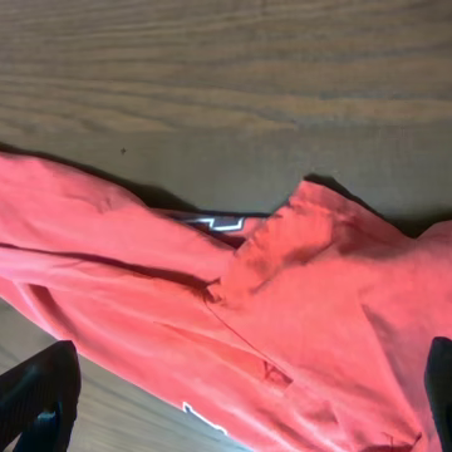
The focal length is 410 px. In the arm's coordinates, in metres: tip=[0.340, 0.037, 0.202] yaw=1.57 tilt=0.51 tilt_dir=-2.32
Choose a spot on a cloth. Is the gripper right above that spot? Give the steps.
Cloth: pixel (271, 328)
Where the gripper would land: (357, 259)
Error right in the image ≈ -0.058 m
Error up in the image ≈ -0.055 m
Image right, in the arm's axes = (cos(yaw), sin(yaw)) = (cos(1.57), sin(1.57)) = (0.001, 1.000)
Image up, in the arm's axes = (-sin(yaw), cos(yaw)) = (-1.000, 0.001)
Move = error right × image right + error up × image up = -0.058 × (0.001, 1.000) + (-0.055) × (-1.000, 0.001) = (0.055, -0.058) m
Goal = tip + move = (0.340, 0.037) + (0.055, -0.058) = (0.395, -0.021) m
Length of the move = √(0.055² + (-0.058)²) = 0.080 m
Lined up (within 0.02 m)? 0.080 ≥ 0.02, so no
